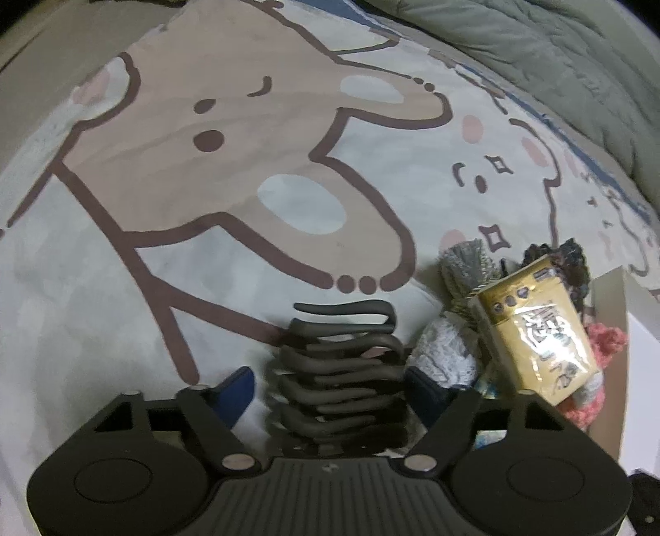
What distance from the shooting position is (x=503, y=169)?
10.44 inches

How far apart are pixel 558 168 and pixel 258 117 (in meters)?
0.381

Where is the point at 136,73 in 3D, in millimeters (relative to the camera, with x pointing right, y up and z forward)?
(-180, 213, 184)

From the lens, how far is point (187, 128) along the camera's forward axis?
0.199 meters

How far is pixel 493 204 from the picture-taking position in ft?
0.804

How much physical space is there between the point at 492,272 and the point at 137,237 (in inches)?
9.06

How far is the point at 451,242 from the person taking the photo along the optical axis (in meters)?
0.221

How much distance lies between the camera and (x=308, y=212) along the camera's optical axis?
0.659 feet

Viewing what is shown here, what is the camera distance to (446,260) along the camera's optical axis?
0.182 meters

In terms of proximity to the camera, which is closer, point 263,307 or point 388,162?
point 263,307

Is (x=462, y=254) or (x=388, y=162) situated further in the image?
(x=388, y=162)

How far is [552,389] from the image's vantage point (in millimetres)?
120

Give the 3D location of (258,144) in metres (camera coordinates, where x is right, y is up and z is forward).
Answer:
(-0.054, 0.120, 0.210)

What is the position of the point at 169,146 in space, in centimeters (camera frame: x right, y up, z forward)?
(-12.2, 11.9, 19.0)

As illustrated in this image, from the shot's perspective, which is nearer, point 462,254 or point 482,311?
point 482,311

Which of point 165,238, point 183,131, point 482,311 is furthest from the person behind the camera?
point 183,131

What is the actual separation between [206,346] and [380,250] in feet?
0.414

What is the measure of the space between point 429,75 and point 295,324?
1.095 feet

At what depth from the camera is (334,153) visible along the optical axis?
22.2 cm

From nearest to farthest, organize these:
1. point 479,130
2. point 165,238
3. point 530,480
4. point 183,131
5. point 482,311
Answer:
point 530,480, point 482,311, point 165,238, point 183,131, point 479,130

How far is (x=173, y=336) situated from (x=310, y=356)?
8.1 centimetres

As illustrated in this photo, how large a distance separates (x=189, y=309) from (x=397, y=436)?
133 millimetres

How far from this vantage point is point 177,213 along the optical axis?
17.9 centimetres
